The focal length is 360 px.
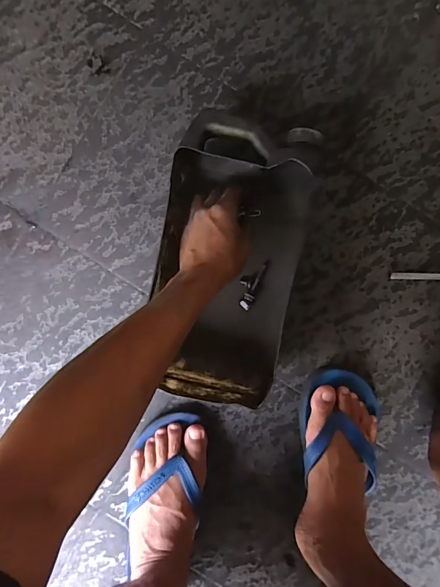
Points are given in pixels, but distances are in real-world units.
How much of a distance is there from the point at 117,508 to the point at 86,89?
1.924ft

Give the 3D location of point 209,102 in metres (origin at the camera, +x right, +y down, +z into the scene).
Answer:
(-0.015, -0.260, 0.490)

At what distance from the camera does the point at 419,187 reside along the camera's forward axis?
1.604ft

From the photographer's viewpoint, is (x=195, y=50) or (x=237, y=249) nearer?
(x=237, y=249)

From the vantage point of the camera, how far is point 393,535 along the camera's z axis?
51.0 cm

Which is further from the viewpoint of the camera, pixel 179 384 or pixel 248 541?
pixel 248 541

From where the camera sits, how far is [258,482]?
51.1cm

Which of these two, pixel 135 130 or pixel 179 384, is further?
pixel 135 130

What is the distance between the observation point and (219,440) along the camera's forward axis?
508mm

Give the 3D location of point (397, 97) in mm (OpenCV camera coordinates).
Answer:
(240, -265, 486)

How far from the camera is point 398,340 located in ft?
1.635

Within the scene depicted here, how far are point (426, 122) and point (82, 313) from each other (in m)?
0.538

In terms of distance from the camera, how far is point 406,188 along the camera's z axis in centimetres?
48.8

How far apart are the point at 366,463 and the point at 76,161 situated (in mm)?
553

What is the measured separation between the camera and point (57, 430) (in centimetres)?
25.5

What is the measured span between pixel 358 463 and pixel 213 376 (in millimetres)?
211

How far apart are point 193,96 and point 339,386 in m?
0.434

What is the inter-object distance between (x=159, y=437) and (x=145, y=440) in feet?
0.070

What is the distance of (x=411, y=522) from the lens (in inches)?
20.02

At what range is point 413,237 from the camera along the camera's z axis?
1.624 ft

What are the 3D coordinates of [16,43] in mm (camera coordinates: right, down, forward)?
(-276, -339, 489)
